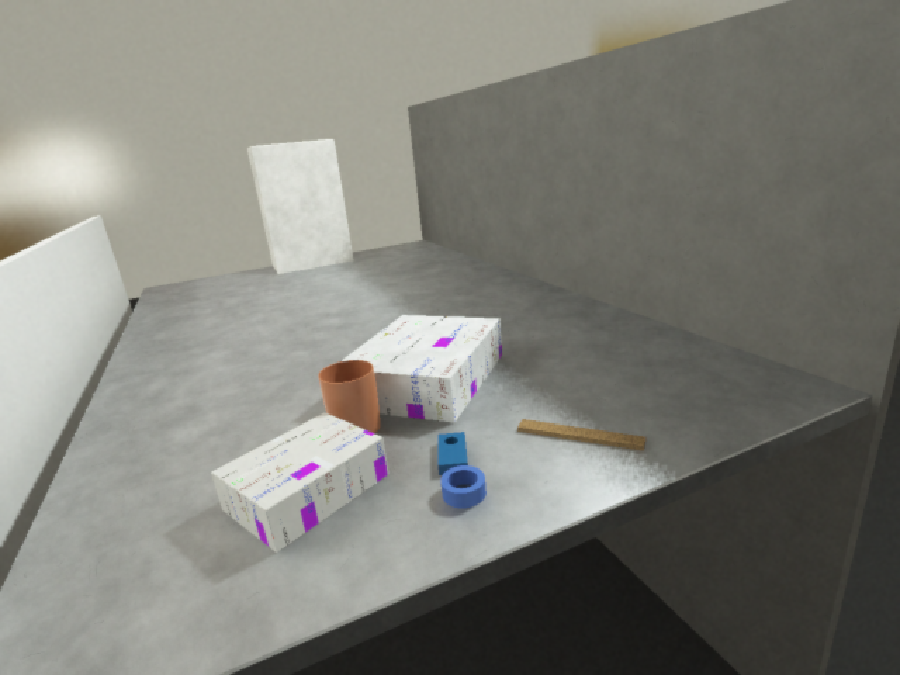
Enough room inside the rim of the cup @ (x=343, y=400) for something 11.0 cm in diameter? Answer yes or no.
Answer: No.
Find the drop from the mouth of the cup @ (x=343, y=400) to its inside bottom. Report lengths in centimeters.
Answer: 8.2
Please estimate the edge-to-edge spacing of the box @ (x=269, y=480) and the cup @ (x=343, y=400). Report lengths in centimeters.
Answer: 1.3
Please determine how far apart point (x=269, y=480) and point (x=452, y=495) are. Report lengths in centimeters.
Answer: 18.6
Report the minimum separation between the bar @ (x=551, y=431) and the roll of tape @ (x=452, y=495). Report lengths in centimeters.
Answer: 11.2
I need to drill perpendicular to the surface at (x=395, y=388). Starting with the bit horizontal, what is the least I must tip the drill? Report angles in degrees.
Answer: 0
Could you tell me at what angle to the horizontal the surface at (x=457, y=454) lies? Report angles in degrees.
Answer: 0
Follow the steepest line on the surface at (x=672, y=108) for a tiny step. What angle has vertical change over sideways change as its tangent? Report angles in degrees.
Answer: 90
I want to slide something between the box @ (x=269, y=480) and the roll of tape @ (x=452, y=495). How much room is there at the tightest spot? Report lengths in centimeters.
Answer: 7.3
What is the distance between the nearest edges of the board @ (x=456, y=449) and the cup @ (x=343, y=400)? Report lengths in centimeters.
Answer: 9.3
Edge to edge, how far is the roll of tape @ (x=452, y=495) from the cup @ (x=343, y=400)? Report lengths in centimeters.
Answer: 15.5
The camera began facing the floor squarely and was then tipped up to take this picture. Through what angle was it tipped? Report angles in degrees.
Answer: 69
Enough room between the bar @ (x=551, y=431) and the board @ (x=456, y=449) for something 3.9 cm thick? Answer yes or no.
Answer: Yes.
